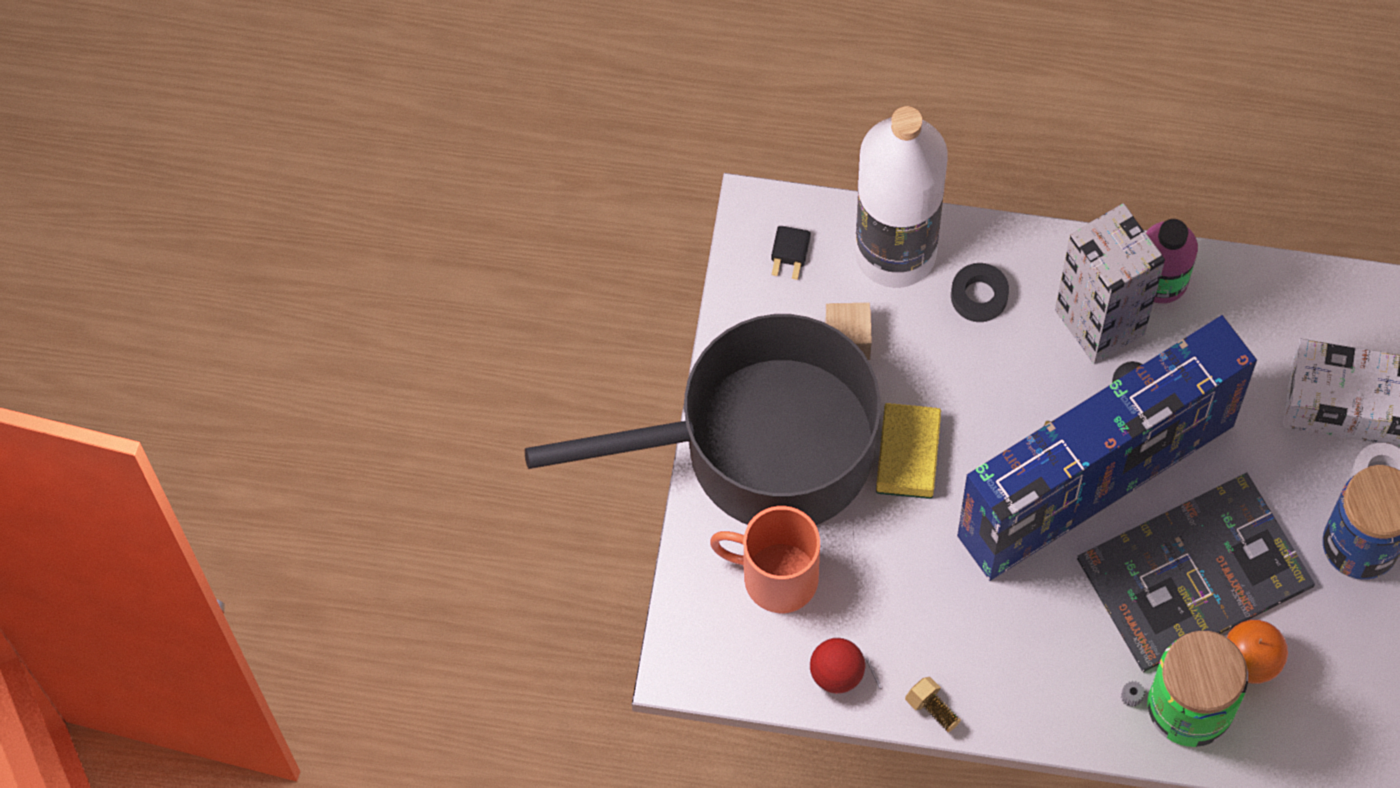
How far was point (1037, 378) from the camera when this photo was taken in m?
3.510

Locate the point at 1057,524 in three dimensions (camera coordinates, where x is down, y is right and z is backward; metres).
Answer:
(0.133, 0.365, -3.394)

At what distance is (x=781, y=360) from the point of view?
11.546ft

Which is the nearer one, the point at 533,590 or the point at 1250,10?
the point at 533,590

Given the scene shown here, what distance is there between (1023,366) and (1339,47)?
1.290 meters

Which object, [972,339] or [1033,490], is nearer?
[1033,490]

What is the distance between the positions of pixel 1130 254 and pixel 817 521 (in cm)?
42.4

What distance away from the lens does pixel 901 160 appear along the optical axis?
331.0 cm

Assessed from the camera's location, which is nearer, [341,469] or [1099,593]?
[1099,593]

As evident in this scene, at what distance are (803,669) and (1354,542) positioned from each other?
569 mm

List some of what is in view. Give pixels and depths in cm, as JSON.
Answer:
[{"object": "pot", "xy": [765, 420], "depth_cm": 349.4}]

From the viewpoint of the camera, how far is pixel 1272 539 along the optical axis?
134.97 inches

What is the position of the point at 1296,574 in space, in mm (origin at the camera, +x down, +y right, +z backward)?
(185, 612, -3414)

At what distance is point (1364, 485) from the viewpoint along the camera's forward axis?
3313mm

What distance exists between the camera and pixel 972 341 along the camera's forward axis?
11.573 feet

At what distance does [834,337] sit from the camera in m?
3.425

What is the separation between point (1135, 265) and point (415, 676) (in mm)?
1333

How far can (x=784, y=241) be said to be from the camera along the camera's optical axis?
355.5cm
